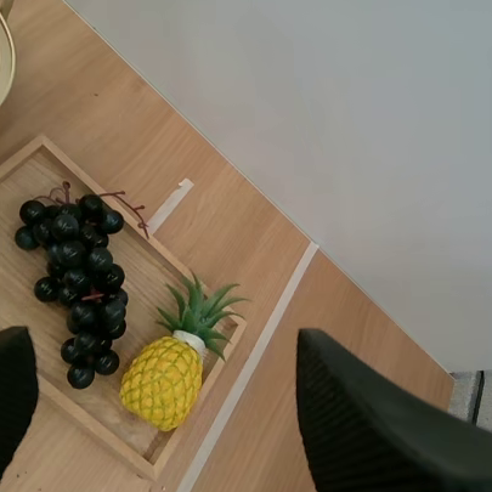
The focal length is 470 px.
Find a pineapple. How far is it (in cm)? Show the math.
Location: (163, 378)
Edge pixels: (147, 420), (207, 298)
Apparent size = sqrt((207 - 147)**2 + (420 - 298)**2) = 136 px
True size ~ 10.8 cm
Distance from the camera = focal length * true size / apparent size = 470 * 10.8 / 136 = 37.3 cm
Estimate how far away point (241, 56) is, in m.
0.44
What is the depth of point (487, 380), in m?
0.57
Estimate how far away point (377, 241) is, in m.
0.51
